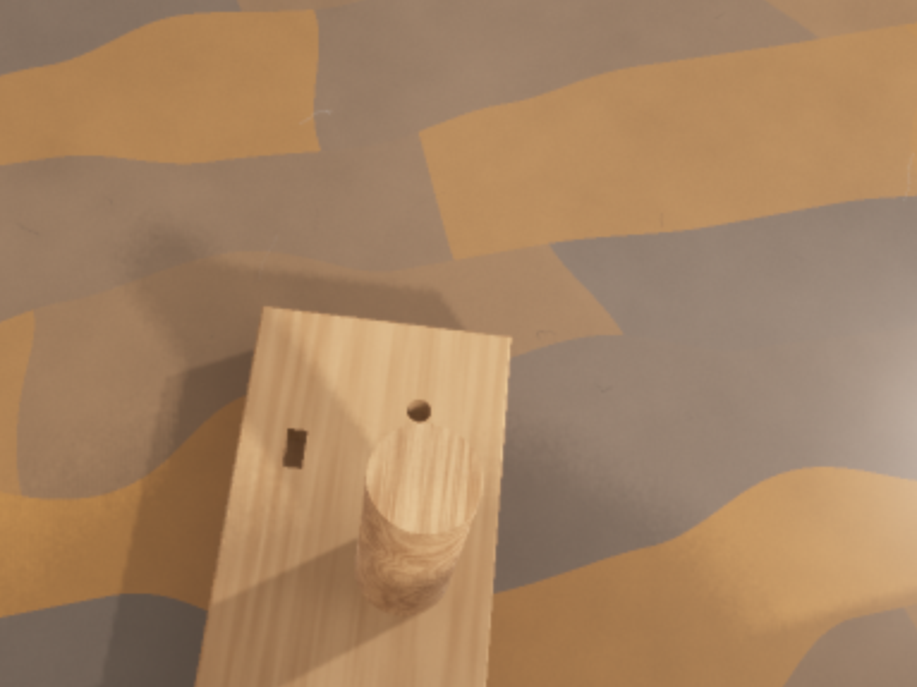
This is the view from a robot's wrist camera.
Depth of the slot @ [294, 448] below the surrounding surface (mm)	6mm
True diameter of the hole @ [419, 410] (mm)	6mm
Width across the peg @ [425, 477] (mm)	20mm
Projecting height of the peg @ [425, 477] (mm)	53mm
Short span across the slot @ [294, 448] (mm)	4mm
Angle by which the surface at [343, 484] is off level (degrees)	0°
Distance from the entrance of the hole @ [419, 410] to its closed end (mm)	6mm
